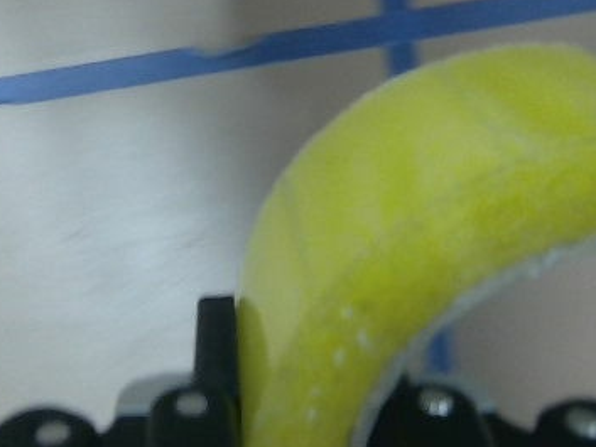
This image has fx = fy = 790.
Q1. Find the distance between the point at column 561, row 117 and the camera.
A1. 11.2 cm.

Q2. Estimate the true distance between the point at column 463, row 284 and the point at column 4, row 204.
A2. 16.9 cm.

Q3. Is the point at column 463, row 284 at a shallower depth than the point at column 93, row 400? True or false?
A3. True.

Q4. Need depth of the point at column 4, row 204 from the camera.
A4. 23.5 cm.

